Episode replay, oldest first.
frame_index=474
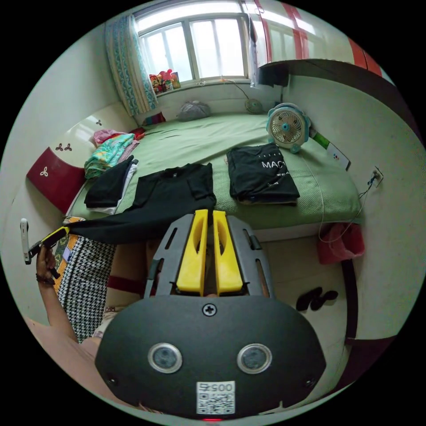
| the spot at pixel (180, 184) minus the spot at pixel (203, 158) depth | -3.5 in. |
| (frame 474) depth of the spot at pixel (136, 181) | 25.6 in. |
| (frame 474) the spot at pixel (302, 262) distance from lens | 28.8 in. |
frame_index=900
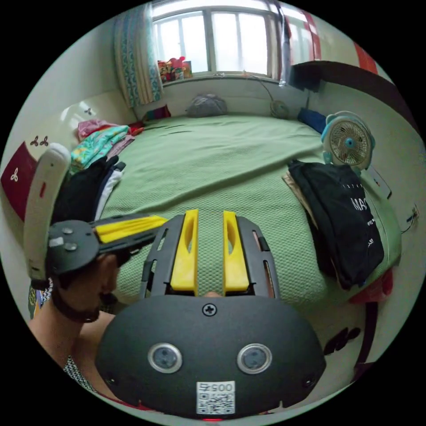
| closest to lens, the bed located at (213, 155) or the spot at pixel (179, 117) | The bed located at (213, 155). |
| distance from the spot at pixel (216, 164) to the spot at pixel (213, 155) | 2.3 in. |
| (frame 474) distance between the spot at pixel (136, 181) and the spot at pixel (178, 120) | 48.9 in. |
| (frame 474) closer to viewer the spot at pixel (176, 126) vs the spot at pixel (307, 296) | The spot at pixel (307, 296). |
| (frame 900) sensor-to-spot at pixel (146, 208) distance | 12.3 in. |
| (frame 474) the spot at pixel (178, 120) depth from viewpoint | 51.8 in. |
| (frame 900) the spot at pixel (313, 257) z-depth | 7.9 in. |
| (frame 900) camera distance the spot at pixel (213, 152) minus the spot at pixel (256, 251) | 15.0 in. |
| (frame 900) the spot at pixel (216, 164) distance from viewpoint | 16.3 in. |
